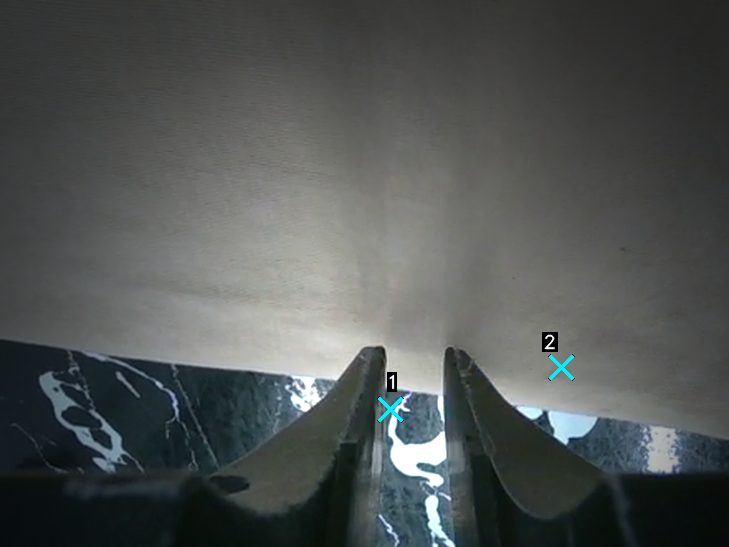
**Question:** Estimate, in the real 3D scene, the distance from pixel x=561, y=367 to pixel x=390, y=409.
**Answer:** They're about 2.1 in apart.

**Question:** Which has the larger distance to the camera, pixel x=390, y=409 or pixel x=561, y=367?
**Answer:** Pixel x=390, y=409 is further away.

